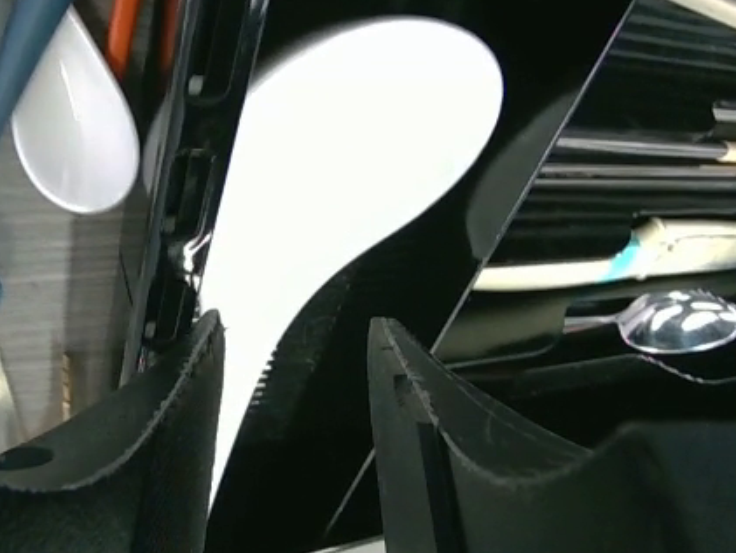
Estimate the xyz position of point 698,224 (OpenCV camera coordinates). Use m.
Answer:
(0.123, -0.020, 0.265)

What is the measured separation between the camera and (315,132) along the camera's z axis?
0.404 ft

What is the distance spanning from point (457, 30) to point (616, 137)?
0.355 feet

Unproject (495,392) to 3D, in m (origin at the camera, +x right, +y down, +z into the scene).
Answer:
(0.054, 0.049, 0.302)

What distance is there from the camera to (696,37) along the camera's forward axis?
7.53 inches

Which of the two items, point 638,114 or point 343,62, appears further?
point 638,114

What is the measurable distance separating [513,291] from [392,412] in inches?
5.43

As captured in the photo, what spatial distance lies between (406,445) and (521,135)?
75mm

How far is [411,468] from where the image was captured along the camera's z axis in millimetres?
88

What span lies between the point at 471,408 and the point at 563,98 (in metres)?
0.069

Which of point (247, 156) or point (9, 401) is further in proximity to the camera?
point (9, 401)

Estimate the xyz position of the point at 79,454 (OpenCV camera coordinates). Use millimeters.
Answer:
(-31, 19, 72)

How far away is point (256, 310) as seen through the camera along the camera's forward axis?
158 mm

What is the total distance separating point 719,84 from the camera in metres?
0.212

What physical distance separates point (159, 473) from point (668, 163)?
205mm

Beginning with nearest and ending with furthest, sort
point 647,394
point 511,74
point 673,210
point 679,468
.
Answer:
point 679,468, point 511,74, point 673,210, point 647,394

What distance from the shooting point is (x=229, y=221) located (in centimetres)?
13.0

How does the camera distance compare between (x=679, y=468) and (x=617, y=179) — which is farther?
(x=617, y=179)

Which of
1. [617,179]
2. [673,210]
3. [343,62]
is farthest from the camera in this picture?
[673,210]

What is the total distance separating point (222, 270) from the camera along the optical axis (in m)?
0.140

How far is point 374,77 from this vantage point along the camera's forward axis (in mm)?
119

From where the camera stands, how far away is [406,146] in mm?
136

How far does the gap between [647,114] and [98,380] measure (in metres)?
0.185
